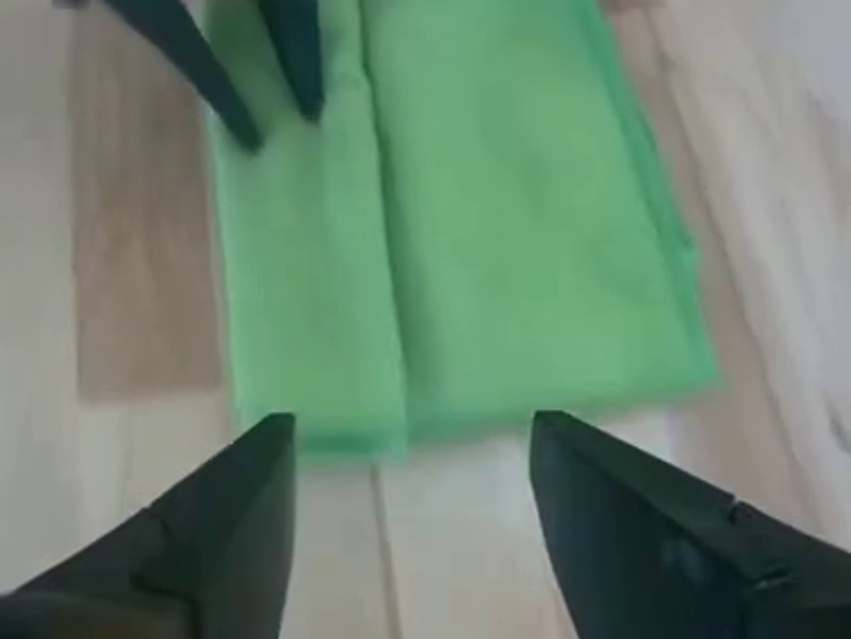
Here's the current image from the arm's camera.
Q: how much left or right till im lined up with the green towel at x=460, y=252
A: Right by 0.03 m.
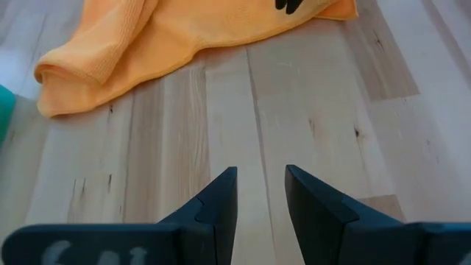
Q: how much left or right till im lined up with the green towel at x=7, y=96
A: Left by 0.28 m.
